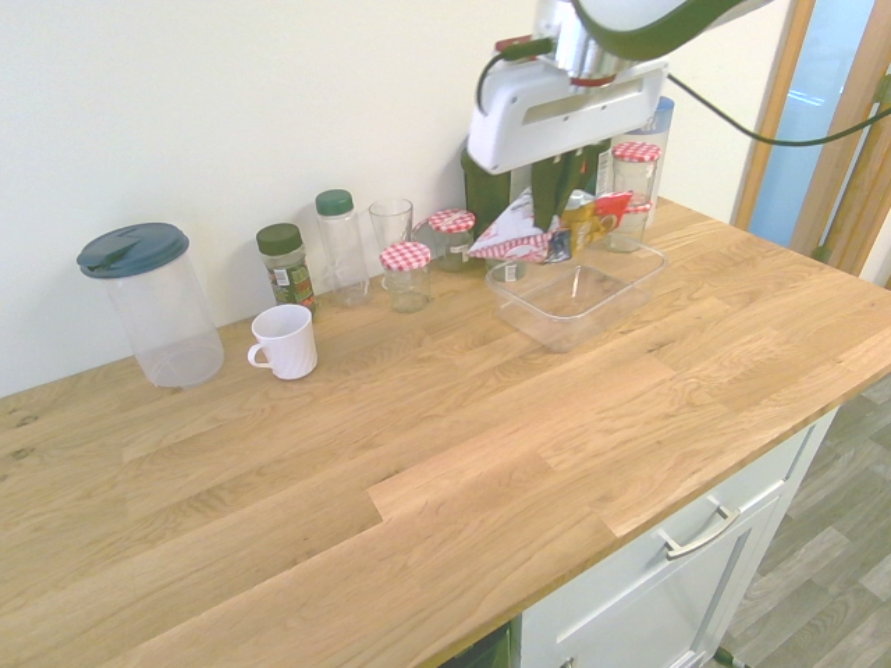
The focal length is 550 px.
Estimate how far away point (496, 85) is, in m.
0.432
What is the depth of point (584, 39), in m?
0.419
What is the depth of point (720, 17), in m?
0.312
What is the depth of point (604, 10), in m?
0.305
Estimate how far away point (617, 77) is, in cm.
46.7
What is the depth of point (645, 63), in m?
0.472
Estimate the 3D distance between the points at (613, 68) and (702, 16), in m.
0.157
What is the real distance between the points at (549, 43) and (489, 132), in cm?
8.0
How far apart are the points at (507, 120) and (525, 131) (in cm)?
2.6
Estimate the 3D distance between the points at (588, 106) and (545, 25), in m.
0.080
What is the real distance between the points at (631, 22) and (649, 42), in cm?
1.6
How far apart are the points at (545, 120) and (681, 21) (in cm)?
18.0
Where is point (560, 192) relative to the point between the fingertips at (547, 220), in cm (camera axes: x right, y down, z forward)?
0.6, -2.0, -3.7
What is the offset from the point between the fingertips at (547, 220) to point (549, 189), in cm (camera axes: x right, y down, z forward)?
-0.7, -2.1, -4.6
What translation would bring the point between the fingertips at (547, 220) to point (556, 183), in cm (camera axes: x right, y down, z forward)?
-0.1, -2.6, -5.1
